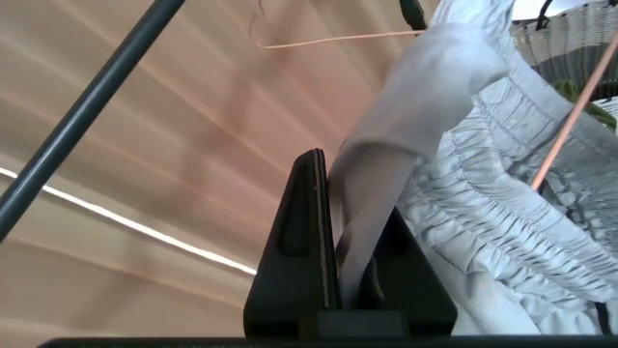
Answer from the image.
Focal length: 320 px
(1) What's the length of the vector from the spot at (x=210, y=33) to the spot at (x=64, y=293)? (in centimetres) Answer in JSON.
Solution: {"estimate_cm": 50.9}
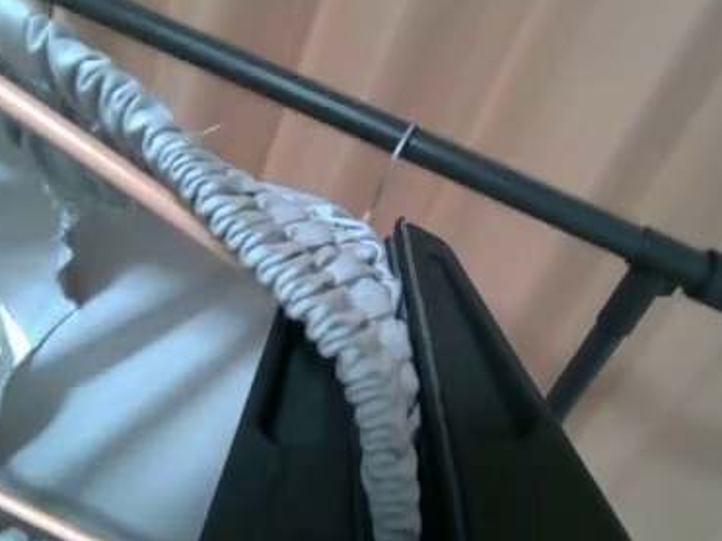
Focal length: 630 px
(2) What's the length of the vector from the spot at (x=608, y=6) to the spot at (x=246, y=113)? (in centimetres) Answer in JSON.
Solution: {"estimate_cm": 32.5}
